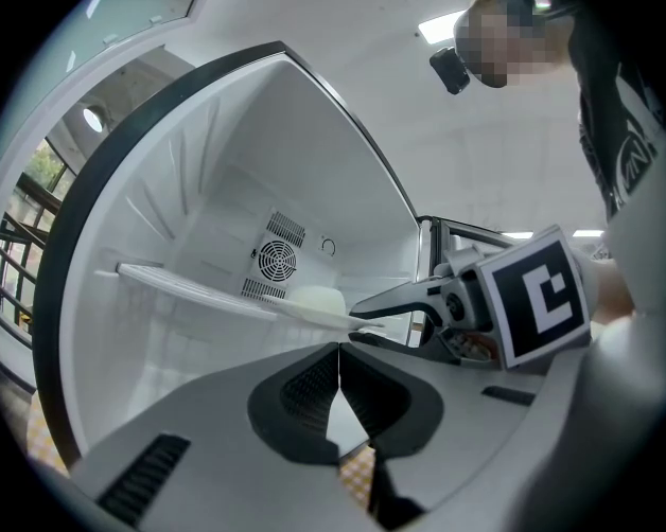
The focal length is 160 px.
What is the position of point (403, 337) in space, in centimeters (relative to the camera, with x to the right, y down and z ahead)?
(12.8, 13.0, 26.2)

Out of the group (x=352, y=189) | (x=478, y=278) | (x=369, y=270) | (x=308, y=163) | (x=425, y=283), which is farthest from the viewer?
(x=369, y=270)

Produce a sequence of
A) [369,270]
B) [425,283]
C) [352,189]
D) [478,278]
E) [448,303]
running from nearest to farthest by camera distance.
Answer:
[478,278], [448,303], [425,283], [352,189], [369,270]

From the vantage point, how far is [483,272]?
62 mm

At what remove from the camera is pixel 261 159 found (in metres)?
0.230

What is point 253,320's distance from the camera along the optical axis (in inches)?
10.83

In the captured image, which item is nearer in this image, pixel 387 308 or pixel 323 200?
pixel 387 308

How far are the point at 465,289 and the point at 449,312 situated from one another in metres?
0.021

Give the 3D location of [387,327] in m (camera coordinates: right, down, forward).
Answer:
(0.105, 0.119, 0.287)

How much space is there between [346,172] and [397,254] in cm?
19.8

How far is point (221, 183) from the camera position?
0.756 ft

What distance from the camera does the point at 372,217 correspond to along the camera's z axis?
0.328 meters

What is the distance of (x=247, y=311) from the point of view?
119 mm

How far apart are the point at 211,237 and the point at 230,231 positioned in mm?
35

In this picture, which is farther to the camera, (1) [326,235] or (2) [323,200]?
(1) [326,235]

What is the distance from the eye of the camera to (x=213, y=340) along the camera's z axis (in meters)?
0.220

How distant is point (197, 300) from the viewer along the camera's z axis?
0.305 feet

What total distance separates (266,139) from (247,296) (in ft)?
0.859

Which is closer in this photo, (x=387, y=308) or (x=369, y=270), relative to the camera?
(x=387, y=308)

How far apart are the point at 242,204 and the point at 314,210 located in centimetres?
15.0

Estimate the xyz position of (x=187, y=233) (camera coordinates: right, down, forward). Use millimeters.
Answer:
(-225, -50, 195)

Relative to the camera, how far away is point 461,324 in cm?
7.5

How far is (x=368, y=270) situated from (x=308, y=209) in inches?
7.73
